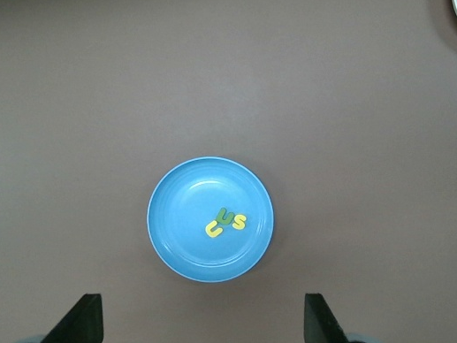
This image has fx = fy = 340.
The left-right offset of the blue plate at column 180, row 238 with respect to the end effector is 6 cm left.
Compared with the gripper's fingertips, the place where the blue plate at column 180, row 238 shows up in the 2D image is higher.
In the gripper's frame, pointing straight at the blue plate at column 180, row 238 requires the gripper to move down.
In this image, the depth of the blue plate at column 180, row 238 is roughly 55 cm.
